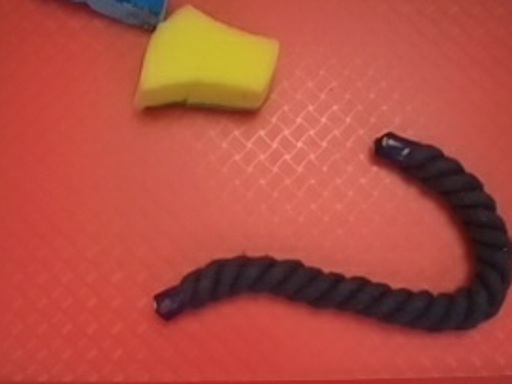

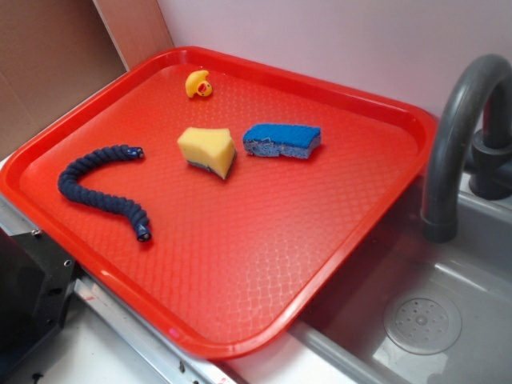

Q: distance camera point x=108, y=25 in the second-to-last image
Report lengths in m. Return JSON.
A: {"value_m": 0.300}
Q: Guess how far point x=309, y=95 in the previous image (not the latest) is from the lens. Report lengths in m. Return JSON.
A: {"value_m": 0.294}
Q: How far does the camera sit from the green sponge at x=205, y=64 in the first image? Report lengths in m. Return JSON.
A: {"value_m": 0.262}
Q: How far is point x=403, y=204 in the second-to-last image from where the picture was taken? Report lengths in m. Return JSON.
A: {"value_m": 0.285}
